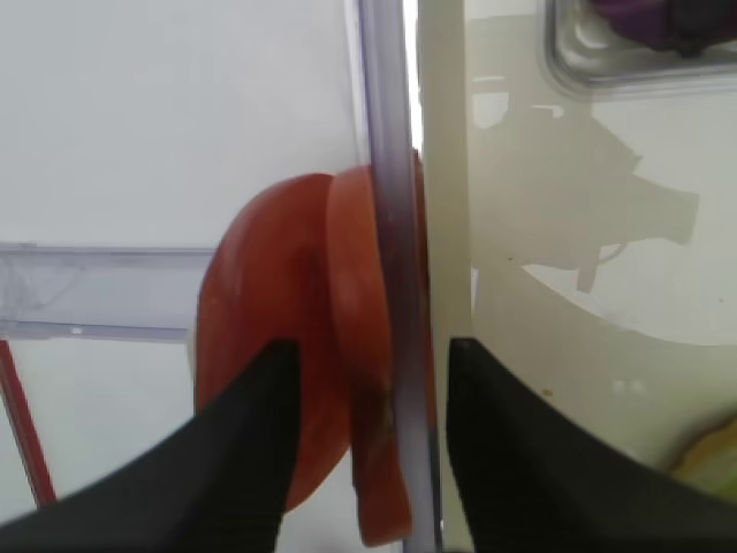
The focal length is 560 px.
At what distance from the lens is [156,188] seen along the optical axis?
0.189 metres

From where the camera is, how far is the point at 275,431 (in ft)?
0.317

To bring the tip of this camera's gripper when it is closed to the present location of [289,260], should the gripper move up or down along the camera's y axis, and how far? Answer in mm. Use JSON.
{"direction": "up", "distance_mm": 25}

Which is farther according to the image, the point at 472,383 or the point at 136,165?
the point at 136,165

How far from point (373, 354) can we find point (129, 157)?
125 millimetres

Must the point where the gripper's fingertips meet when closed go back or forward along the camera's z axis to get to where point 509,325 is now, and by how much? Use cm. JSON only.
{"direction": "forward", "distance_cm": 4.8}

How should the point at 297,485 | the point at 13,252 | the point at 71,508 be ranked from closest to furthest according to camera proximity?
the point at 71,508 < the point at 297,485 < the point at 13,252

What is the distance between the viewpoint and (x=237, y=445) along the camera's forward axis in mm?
77

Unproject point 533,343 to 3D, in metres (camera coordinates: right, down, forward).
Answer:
(0.049, 0.028, 0.169)

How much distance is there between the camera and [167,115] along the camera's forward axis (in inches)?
7.05

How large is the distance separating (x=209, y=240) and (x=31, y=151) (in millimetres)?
71

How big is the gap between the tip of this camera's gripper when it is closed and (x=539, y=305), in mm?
66

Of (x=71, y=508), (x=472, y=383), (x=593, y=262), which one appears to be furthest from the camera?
(x=593, y=262)

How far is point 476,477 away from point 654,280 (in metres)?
0.087

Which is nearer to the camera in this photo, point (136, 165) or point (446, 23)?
point (446, 23)

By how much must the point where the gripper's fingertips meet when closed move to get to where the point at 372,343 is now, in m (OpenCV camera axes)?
(-0.001, -0.010, -0.016)

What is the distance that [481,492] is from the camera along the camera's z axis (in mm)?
93

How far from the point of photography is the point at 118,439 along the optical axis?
0.232 metres

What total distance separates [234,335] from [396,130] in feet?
0.256

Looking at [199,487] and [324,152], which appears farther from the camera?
[324,152]

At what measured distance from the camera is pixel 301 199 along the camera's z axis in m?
0.127

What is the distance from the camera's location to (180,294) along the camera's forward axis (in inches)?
7.86

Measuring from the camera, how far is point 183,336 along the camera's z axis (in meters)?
0.205

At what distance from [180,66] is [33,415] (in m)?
0.166

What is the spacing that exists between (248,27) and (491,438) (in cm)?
13.2

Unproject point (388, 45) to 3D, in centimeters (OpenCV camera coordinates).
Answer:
(0.5, -5.5, 15.4)

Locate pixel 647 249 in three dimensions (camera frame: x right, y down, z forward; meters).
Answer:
(0.074, 0.000, 0.152)
